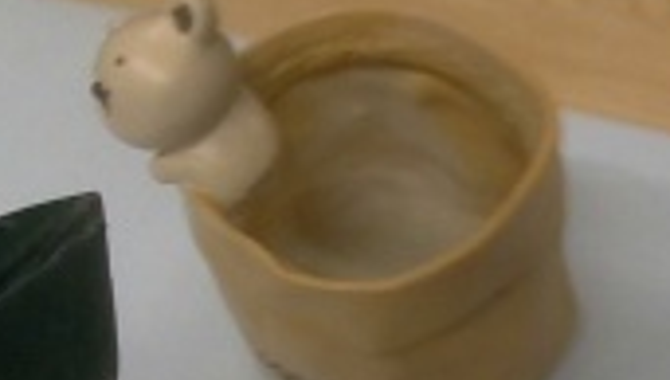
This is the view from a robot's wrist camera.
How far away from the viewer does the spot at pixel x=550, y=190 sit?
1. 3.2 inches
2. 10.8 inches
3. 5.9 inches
3
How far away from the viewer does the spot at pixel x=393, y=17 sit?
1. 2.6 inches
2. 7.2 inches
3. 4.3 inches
2
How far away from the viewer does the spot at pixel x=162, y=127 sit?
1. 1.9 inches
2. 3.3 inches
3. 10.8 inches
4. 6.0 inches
4
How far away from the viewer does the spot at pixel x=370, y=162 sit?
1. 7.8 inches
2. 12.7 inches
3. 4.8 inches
1
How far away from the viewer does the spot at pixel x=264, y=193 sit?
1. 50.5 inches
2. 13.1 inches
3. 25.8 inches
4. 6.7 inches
4
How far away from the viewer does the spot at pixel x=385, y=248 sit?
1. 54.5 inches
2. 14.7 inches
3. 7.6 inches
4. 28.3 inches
3
